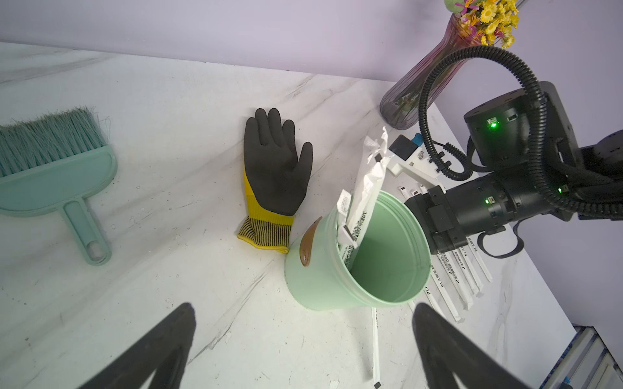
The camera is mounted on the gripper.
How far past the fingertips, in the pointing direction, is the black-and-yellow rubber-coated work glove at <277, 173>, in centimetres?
About 26.8 centimetres
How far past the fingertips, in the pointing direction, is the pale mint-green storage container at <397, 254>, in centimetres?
About 12.6 centimetres
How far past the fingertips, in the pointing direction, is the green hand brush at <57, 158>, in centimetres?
About 18.8 centimetres
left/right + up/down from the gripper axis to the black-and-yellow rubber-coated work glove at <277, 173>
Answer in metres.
0.046 metres to the left, then 0.048 metres down
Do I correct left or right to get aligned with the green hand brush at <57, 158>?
Left
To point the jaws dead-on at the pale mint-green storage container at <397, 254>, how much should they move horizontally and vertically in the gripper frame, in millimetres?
101 millimetres to the right, then 81 millimetres down
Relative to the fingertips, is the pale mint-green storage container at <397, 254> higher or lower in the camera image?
Higher
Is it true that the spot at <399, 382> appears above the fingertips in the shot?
No
